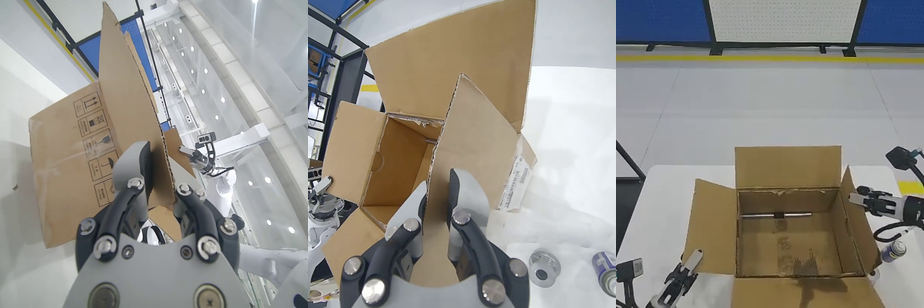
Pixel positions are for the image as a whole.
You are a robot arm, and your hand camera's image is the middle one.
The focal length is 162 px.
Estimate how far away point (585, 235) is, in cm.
30.2
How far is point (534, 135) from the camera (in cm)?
37.0
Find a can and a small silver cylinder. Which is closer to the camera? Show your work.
Can: at (612, 274), depth ≈ 21.3 cm
Small silver cylinder: at (543, 267), depth ≈ 29.3 cm
Comparison: 21.3 < 29.3
Closer to the camera: can
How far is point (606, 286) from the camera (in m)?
0.209
